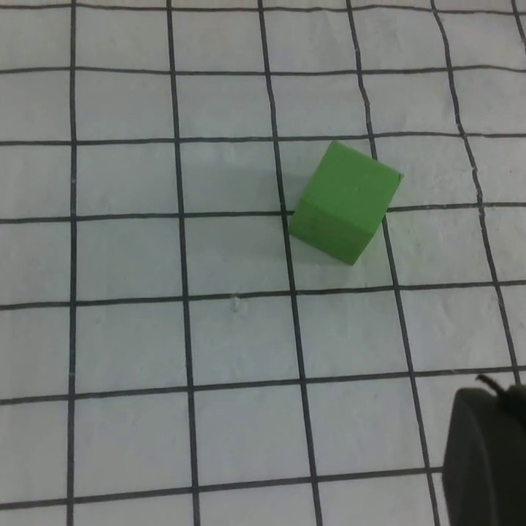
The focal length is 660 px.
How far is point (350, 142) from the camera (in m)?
0.33
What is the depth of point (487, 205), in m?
0.33
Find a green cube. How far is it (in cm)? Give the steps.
Position in the image: (343, 203)
Edge pixels: (320, 249), (368, 156)
Size in the image = sqrt((368 - 320)^2 + (249 - 156)^2) = 105 px
Actual size: about 4.6 cm
Depth = focal length * actual size / size in the image = 660 * 4.6 / 105 = 28.9 cm
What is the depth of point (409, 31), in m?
0.36
